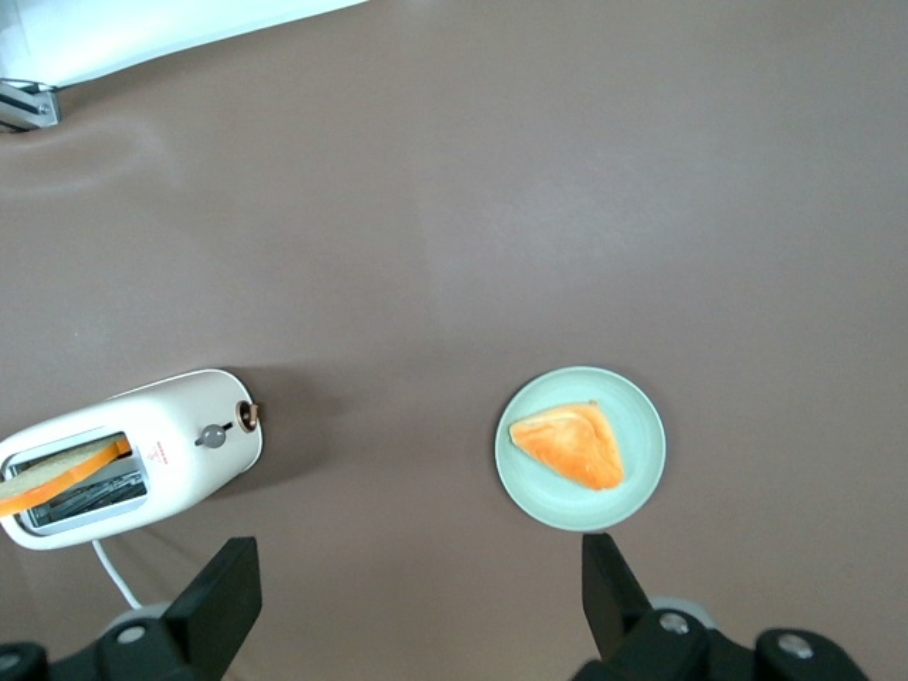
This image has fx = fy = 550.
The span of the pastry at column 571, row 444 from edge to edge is 9.1 cm.
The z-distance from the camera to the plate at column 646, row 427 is 65.0 cm.
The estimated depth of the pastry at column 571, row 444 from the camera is 62.0 cm.
